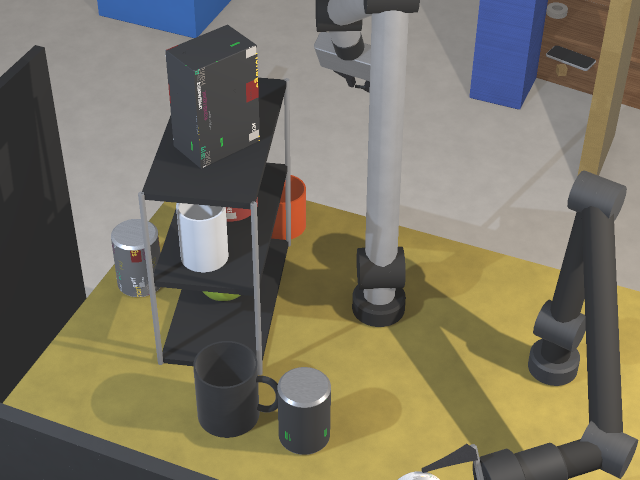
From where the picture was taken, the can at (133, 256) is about 1.91 meters away.
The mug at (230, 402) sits 1.71 meters from the camera.
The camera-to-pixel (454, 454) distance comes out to 1.55 meters.
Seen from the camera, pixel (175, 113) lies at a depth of 1.67 meters.
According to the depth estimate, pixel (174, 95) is 1.65 meters from the camera.
